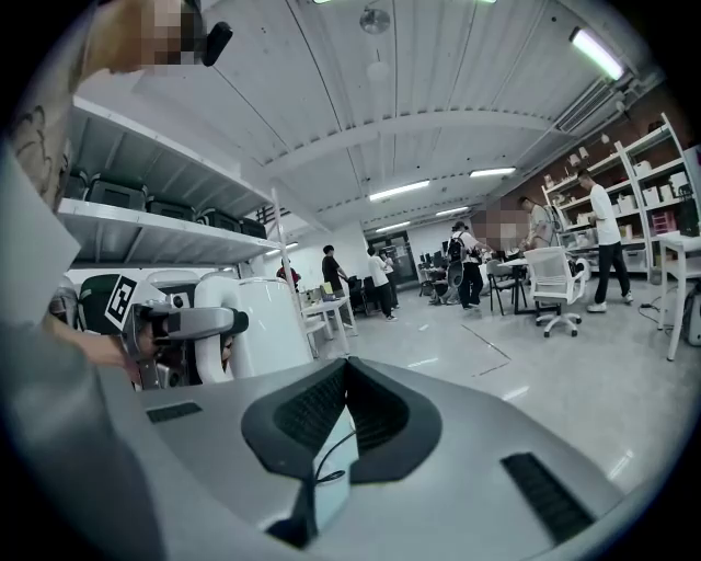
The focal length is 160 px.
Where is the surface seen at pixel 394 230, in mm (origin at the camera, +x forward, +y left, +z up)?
(4788, -1308, 1419)

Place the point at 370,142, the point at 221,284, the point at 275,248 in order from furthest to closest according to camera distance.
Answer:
the point at 370,142
the point at 275,248
the point at 221,284

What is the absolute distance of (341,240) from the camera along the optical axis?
4632 millimetres

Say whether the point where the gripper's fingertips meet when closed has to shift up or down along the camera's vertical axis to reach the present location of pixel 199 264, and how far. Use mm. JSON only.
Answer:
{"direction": "up", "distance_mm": 161}

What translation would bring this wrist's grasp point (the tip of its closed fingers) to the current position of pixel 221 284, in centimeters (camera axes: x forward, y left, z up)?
(8.7, 17.1, 4.4)

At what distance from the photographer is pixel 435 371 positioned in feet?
4.567

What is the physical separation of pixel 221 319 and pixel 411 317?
3.439m

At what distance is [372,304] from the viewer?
4558 mm

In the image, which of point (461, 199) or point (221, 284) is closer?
point (221, 284)

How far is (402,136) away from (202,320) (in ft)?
9.968

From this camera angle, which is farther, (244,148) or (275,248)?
(244,148)

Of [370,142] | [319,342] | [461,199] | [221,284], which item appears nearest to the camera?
[221,284]

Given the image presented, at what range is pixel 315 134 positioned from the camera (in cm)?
172.2

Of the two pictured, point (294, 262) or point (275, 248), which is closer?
point (275, 248)

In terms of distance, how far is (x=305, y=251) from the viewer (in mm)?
4773

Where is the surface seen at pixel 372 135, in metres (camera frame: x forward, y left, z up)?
(1.748, -0.280, 1.847)

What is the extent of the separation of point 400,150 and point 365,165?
0.671 metres

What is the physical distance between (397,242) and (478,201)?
125.22 inches

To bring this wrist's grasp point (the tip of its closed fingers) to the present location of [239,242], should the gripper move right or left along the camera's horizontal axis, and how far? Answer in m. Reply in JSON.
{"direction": "left", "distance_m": 0.690}

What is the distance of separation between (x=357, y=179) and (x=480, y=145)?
2573 millimetres

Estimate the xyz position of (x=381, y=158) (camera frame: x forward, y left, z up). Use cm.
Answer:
(217.7, -46.1, 181.4)

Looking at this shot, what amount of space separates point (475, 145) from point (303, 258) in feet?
16.321

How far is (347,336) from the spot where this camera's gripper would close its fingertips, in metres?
3.099

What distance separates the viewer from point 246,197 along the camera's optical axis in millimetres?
1150

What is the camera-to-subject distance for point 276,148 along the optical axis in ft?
5.791

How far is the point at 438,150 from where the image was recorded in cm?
241.9

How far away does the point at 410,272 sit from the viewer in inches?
185.61
